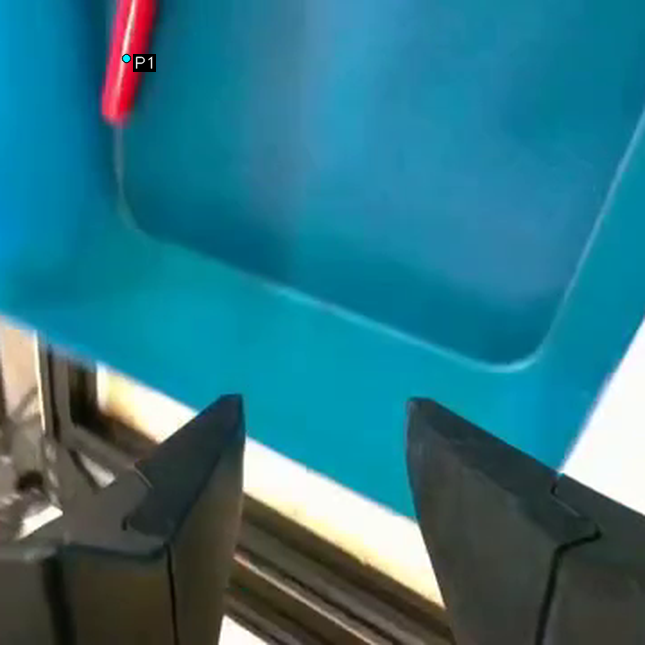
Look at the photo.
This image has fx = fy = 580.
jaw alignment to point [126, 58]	Left by 2.5 in and up by 2.9 in
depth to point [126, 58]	7.7 in
